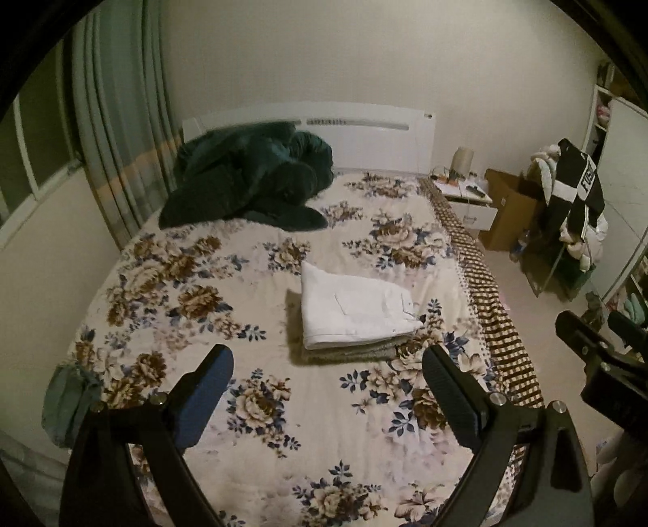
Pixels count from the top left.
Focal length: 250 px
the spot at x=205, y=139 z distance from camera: 55.0 in
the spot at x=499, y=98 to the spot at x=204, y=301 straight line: 93.2 in
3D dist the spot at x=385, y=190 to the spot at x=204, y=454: 59.4 in
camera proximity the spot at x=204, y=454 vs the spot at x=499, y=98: the spot at x=204, y=454
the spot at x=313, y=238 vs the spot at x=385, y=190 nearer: the spot at x=313, y=238
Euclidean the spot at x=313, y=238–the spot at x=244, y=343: 21.6 in
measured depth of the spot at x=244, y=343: 27.1 in
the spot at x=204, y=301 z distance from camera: 31.1 in
